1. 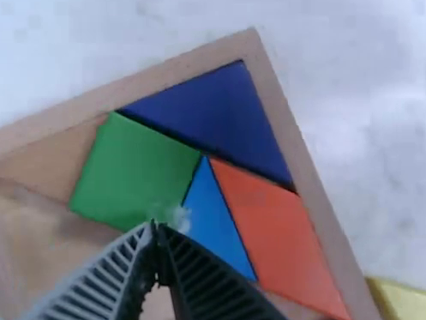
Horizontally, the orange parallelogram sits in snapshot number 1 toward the right.
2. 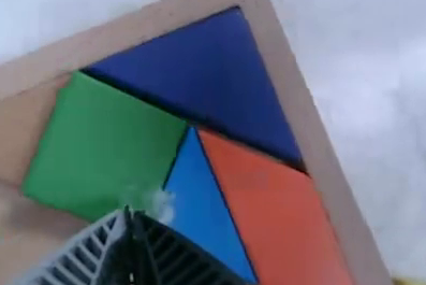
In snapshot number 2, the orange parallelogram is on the right.
